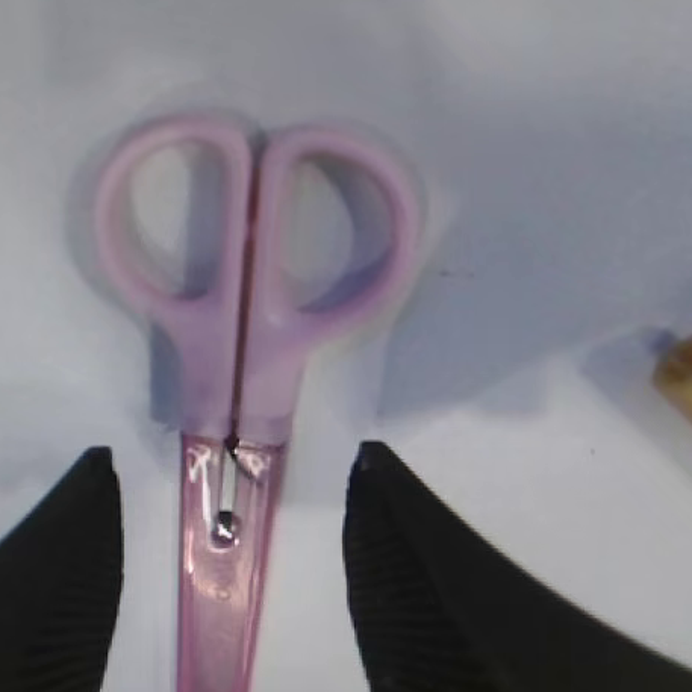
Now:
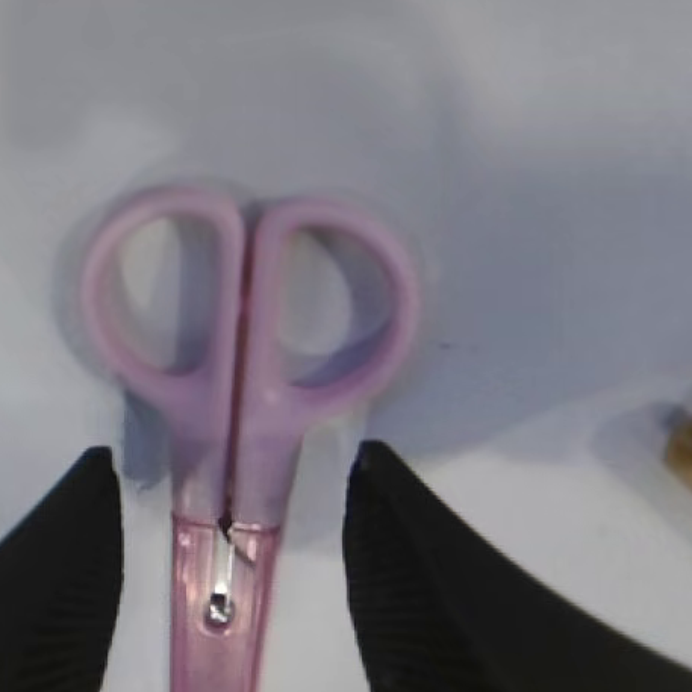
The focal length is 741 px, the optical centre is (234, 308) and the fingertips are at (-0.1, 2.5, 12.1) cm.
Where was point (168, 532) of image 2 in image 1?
[177, 467]
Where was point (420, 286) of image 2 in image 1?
[419, 215]
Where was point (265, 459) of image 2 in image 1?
[270, 381]
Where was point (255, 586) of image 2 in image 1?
[259, 504]
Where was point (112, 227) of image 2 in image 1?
[124, 156]
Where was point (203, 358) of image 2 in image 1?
[211, 282]
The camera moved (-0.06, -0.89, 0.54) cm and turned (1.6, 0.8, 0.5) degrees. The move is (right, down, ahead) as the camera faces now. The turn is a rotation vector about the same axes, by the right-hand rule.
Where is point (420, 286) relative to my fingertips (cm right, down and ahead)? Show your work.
In image 1: (419, 215)
Lens distortion: small
Corrected for the turn = (419, 215) rotated by (-1.6, -0.8, -0.5) degrees = (407, 235)
Disparity in y = 235 - 286 = -51 px
Pixels from centre = 235 - 308 = -73 px
Depth = (focal length · move down - pixels from centre · move ahead) / disparity = (741 · (-0.89) - (-73) · 0.54) / (-51) = (-659.49 - (-39.42)) / (-51) = -620.07 / (-51) = 12.2 cm
Right of the camera = (x - centre x) · depth / focal length = (420 - 234) · 12.2 / 741 = 3.1 cm
Down from the camera = (y - centre y) · depth / focal length = (286 - 308) · 12.2 / 741 = -0.4 cm
Offset = (right, down, depth) - fingertips = (3.1, -0.4, 12.2) - (-0.1, 2.5, 12.1) = (3.2, -2.9, 0.1) cm
Is that point where the fingertips would close? no
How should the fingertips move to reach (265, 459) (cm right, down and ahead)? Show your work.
In image 1: (270, 381)
Lens distortion: small
Corrected for the turn = (270, 381) rotated by (-1.6, -0.8, -0.5) degrees = (260, 402)
Disparity in y = 402 - 459 = -57 px
Pixels from centre = 402 - 308 = 94 px
Depth = (focal length · move down - pixels from centre · move ahead) / disparity = (741 · (-0.89) - 94 · 0.54) / (-57) = (-659.49 - 50.76) / (-57) = -710.25 / (-57) = 12.5 cm
Right of the camera = (x - centre x) · depth / focal length = (265 - 234) · 12.5 / 741 = 0.5 cm
Down from the camera = (y - centre y) · depth / focal length = (459 - 308) · 12.5 / 741 = 2.5 cm
Offset = (right, down, depth) - fingertips = (0.5, 2.5, 12.5) - (-0.1, 2.5, 12.1) = (0.6, 0.0, 0.4) cm
Is that point where the fingertips would close? yes
